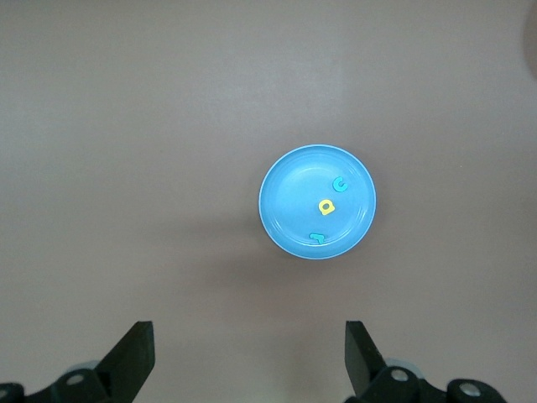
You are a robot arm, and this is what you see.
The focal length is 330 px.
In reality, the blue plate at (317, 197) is 0.197 meters wide.
